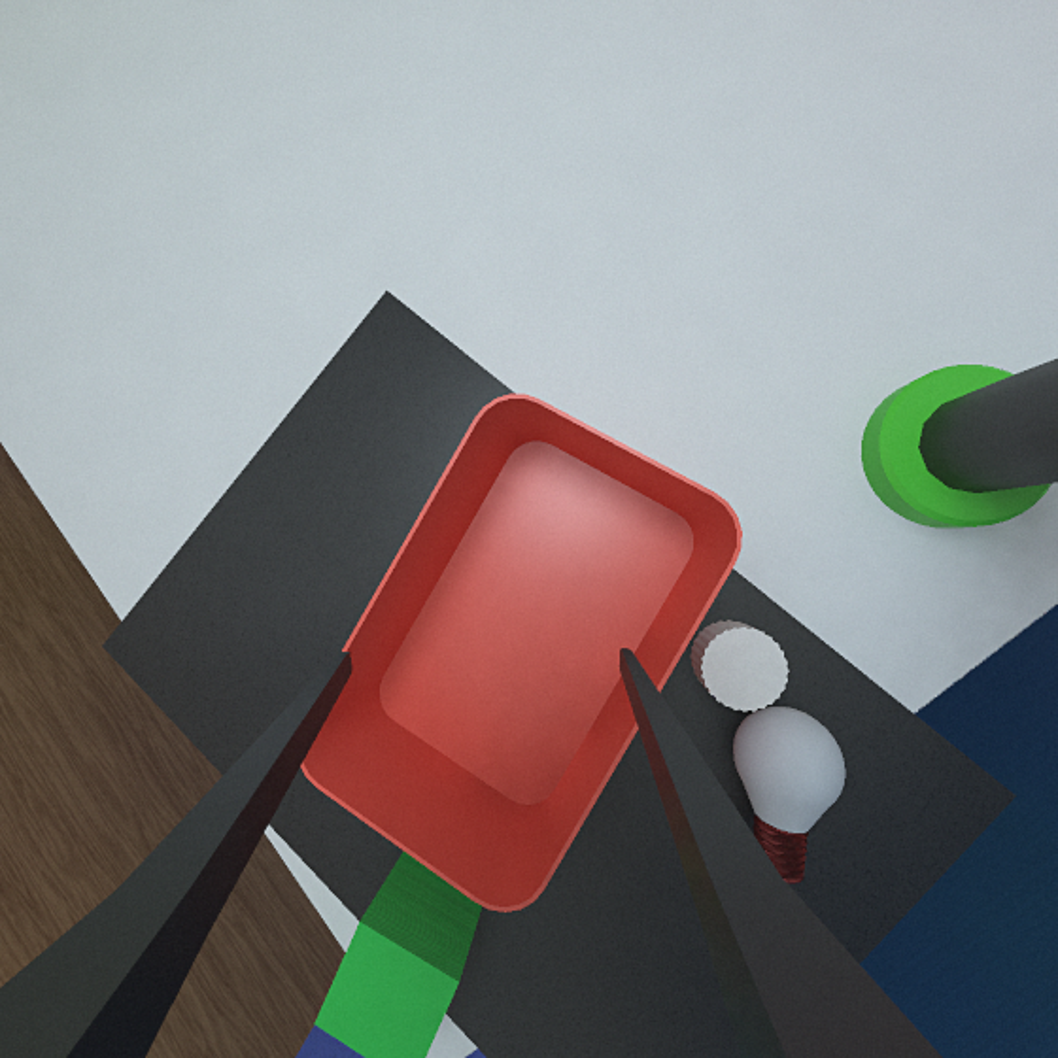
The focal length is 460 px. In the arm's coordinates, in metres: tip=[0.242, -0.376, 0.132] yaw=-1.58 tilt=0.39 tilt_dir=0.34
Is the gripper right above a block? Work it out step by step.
Block: at (401, 966)
Where the gripper would land: (546, 597)
Offset right in the picture ≈ -0.072 m
Offset up in the picture ≈ -0.183 m
Picture right, in the arm's axes = (cos(yaw), sin(yaw)) = (cos(-1.58), sin(-1.58)) = (-0.009, -1.000)
Picture up, in the arm's axes = (-sin(yaw), cos(yaw)) = (1.000, -0.009)
Move = offset right * picture right + offset up * picture up = -0.072 * (-0.009, -1.000) + (-0.183) * (1.000, -0.009) = (-0.182, 0.074) m
Goal = tip + move = (0.242, -0.376) + (-0.182, 0.074) = (0.060, -0.302) m
Distance to move = sqrt((-0.182)^2 + 0.074^2) = 0.196 m
Lined up (within 0.02 m)? 0.196 >= 0.02, so no
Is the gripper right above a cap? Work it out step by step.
Cap: at (739, 665)
Where the gripper would land: (546, 597)
Offset right in the picture ≈ 0.107 m
Offset up in the picture ≈ -0.035 m
Picture right, in the arm's axes = (cos(yaw), sin(yaw)) = (cos(-1.58), sin(-1.58)) = (-0.009, -1.000)
Picture up, in the arm's axes = (-sin(yaw), cos(yaw)) = (1.000, -0.009)
Move = offset right * picture right + offset up * picture up = 0.107 * (-0.009, -1.000) + (-0.035) * (1.000, -0.009) = (-0.036, -0.107) m
Goal = tip + move = (0.242, -0.376) + (-0.036, -0.107) = (0.206, -0.483) m
Distance to move = sqrt((-0.036)^2 + (-0.107)^2) = 0.113 m
Lined up (within 0.02 m)? 0.113 >= 0.02, so no
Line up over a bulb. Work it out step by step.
Bulb: at (786, 781)
Where the gripper would land: (546, 597)
Offset right in the picture ≈ 0.120 m
Offset up in the picture ≈ -0.085 m
Picture right, in the arm's axes = (cos(yaw), sin(yaw)) = (cos(-1.58), sin(-1.58)) = (-0.009, -1.000)
Picture up, in the arm's axes = (-sin(yaw), cos(yaw)) = (1.000, -0.009)
Move = offset right * picture right + offset up * picture up = 0.120 * (-0.009, -1.000) + (-0.085) * (1.000, -0.009) = (-0.086, -0.119) m
Goal = tip + move = (0.242, -0.376) + (-0.086, -0.119) = (0.156, -0.495) m
Distance to move = sqrt((-0.086)^2 + (-0.119)^2) = 0.147 m
Lined up already (within 0.02 m)? 0.147 >= 0.02, so no
